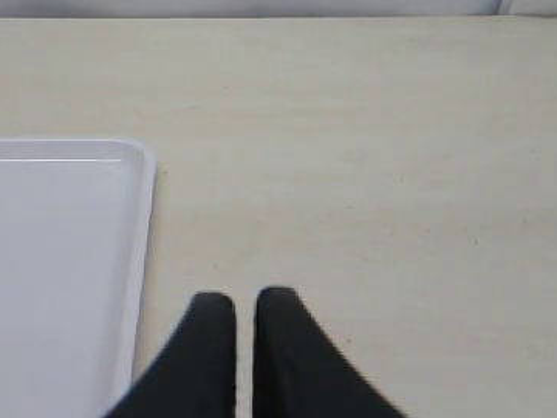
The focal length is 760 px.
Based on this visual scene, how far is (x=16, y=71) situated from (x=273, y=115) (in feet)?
0.629

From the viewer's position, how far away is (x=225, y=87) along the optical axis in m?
0.528

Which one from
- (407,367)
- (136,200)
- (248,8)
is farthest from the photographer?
(248,8)

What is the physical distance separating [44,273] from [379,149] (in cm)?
21.6

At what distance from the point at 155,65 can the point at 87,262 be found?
0.707 feet

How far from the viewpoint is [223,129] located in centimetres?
48.4

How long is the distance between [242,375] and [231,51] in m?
0.307

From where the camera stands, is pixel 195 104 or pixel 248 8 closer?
pixel 195 104

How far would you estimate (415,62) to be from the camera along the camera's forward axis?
1.875 ft

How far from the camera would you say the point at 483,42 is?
23.75 inches

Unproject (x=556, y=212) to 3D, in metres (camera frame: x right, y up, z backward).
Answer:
(0.151, -0.002, -0.433)

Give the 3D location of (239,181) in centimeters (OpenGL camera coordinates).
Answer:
(-2.3, 1.6, -43.9)

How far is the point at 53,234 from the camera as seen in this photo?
0.396m

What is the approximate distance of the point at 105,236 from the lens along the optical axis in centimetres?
39.6

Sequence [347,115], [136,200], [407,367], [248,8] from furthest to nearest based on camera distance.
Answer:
[248,8] > [347,115] > [136,200] > [407,367]

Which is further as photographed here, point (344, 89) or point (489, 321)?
point (344, 89)

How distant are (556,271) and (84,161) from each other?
26.5cm

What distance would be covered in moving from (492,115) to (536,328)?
192 mm

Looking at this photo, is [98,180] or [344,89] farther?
[344,89]

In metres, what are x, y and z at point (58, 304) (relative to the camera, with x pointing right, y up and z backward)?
(-0.105, -0.045, -0.358)

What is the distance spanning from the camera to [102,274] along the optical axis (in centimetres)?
37.4

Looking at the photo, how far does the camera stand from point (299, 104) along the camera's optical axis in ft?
1.691

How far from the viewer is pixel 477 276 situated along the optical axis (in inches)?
15.28
